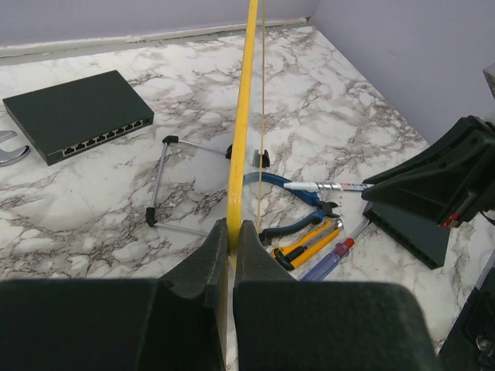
viewer distance to the black box seen at (66, 119) - 399 mm
longest extent of the black box seen at (66, 119) - 159 mm
distance from camera to the screwdriver seen at (330, 260) - 447 mm
